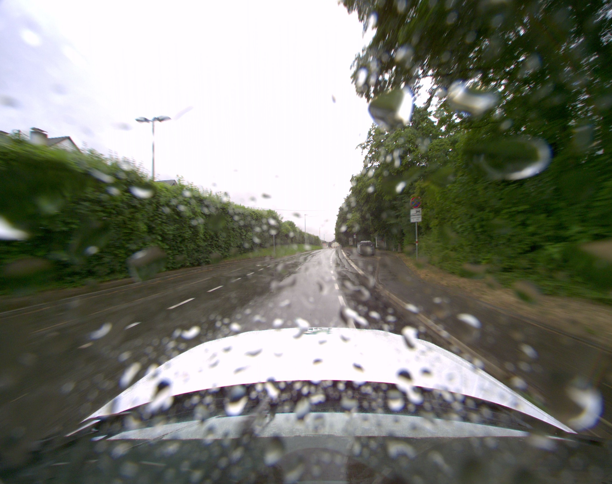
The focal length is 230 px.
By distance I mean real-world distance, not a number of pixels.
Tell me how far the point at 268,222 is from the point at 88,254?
20961mm

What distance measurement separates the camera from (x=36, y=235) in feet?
21.7

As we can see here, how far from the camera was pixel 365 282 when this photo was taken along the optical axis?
870 centimetres

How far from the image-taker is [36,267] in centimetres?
667

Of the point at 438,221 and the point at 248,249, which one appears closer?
the point at 438,221

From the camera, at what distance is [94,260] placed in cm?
821

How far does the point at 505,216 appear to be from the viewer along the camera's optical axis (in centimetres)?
602

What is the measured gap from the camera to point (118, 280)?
8.93 metres

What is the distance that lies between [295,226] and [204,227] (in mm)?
29718

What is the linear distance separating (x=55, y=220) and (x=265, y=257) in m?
17.9

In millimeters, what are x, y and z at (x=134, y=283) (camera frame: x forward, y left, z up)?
(8715, 6699, -1607)

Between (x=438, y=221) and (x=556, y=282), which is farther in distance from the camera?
(x=438, y=221)

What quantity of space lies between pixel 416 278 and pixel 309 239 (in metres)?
62.9

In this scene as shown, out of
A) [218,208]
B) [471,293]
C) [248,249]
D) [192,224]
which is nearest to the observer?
[471,293]

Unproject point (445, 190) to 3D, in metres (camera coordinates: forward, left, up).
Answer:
(9.28, -5.46, 2.00)

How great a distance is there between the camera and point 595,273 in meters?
4.16

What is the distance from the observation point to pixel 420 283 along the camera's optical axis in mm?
7358

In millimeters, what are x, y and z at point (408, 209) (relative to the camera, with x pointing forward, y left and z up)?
(13189, -5650, 1757)

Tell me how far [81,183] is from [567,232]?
12941mm

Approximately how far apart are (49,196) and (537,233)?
13.0m

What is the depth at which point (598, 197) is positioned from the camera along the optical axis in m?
4.23

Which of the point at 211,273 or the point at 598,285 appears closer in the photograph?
the point at 598,285

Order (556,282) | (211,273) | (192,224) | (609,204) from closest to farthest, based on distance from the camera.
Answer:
(609,204) → (556,282) → (211,273) → (192,224)
